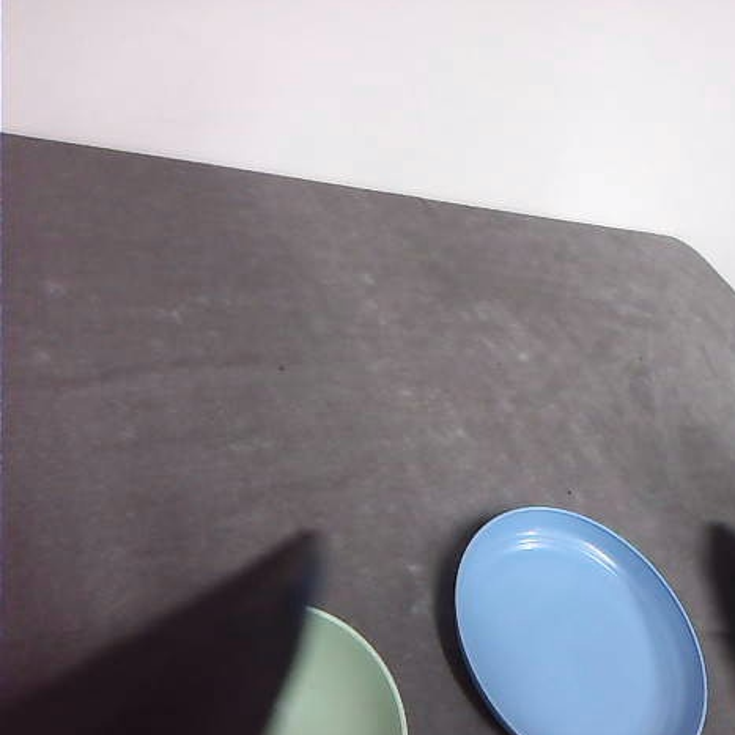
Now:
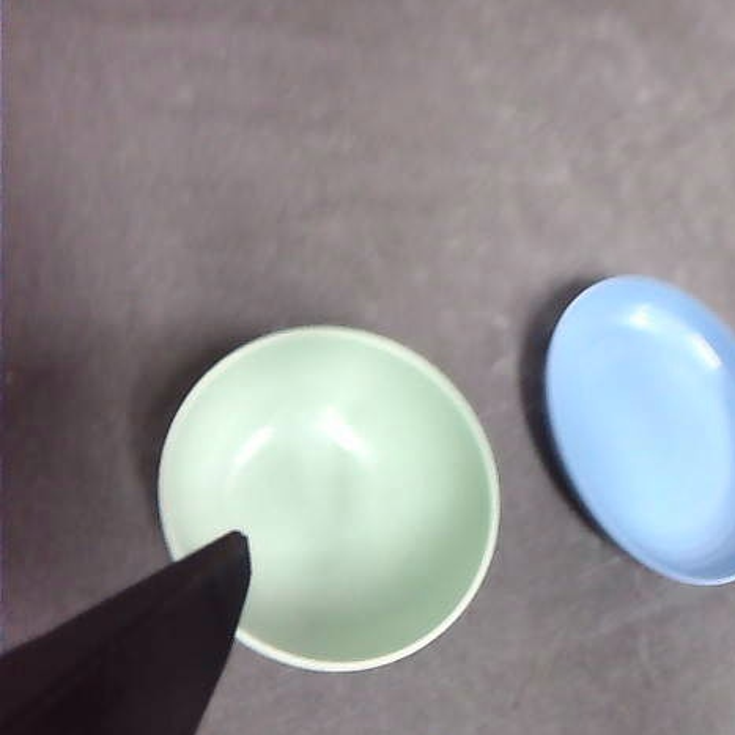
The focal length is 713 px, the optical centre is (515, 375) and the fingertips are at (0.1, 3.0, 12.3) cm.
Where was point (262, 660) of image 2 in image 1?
out of view
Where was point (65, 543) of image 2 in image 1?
out of view
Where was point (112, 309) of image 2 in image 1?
[66, 619]
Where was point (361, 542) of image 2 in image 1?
out of view
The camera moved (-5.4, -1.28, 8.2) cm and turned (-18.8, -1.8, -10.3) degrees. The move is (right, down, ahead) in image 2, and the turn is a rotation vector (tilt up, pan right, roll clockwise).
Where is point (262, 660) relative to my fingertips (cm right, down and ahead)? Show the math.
In image 1: out of view, so can't triangulate
Depth by eye ~ 29.8 cm
Right of the camera = (x - centre x) * depth / focal length = (262 - 515) * 29.8 / 713 = -10.6 cm
Down from the camera = (y - centre y) * depth / focal length = (660 - 375) * 29.8 / 713 = 11.9 cm
Offset = (right, down, depth) - fingertips = (-10.6, 11.9, 29.8) - (0.1, 3.0, 12.3) = (-10.7, 8.9, 17.5) cm
Between the fingers? no
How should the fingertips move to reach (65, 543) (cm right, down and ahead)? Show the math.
In image 1: out of view, so can't triangulate
Depth by eye ~ 27.3 cm
Right of the camera = (x - centre x) * depth / focal length = (65 - 515) * 27.3 / 713 = -17.2 cm
Down from the camera = (y - centre y) * depth / focal length = (543 - 375) * 27.3 / 713 = 6.4 cm
Offset = (right, down, depth) - fingertips = (-17.2, 6.4, 27.3) - (0.1, 3.0, 12.3) = (-17.3, 3.4, 15.0) cm
Between the fingers? no
